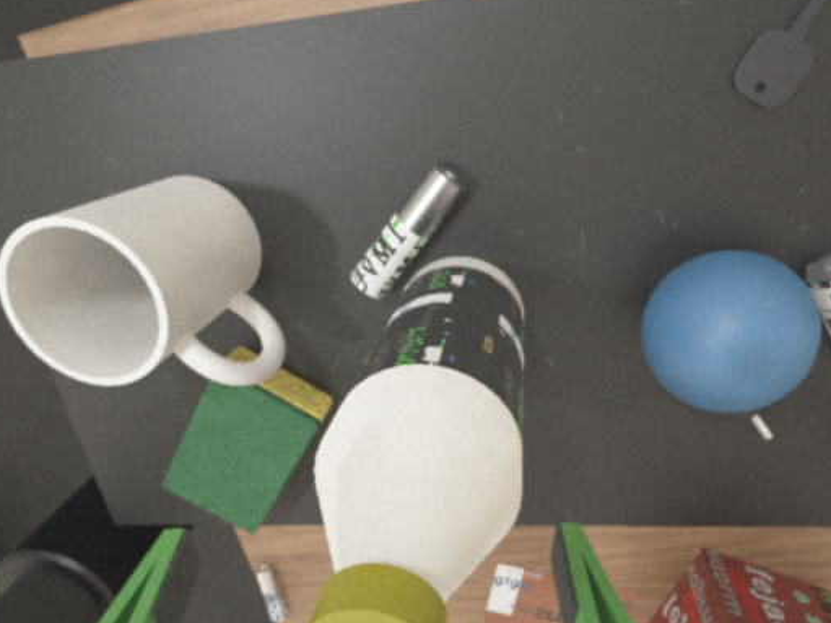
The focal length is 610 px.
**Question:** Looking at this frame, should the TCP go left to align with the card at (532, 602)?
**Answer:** no

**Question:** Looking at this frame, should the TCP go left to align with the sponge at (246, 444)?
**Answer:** yes

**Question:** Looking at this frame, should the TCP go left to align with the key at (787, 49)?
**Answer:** no

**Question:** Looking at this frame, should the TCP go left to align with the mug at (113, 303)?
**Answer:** yes

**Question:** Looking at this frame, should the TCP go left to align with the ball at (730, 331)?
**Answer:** no

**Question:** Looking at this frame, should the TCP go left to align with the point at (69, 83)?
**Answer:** yes

